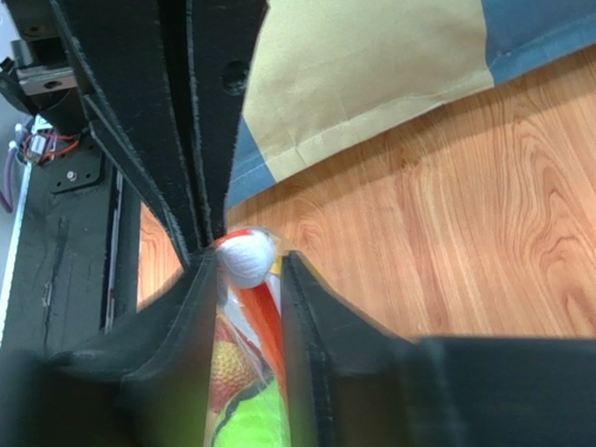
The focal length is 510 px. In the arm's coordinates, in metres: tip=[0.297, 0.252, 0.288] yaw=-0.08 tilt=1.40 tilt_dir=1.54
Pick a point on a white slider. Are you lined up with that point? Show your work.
White slider: at (247, 258)
Where the gripper would land if lowered vertically: (246, 262)
Gap right in the image ~ 0.001 m
Gap up in the image ~ 0.000 m
Image right, in the arm's axes = (cos(yaw), sin(yaw)) = (cos(-0.08), sin(-0.08)) = (0.997, -0.080)
Image up, in the arm's axes = (-sin(yaw), cos(yaw)) = (0.080, 0.997)
Move = gap right * image right + gap up * image up = 0.001 * (0.997, -0.080) + 0.000 * (0.080, 0.997) = (0.001, 0.000) m
New position = tip + move = (0.297, 0.252) + (0.001, 0.000) = (0.298, 0.252) m
Length of the move = sqrt(0.001**2 + 0.000**2) = 0.001 m
Lined up (within 0.02 m)? 0.001 < 0.02, so yes
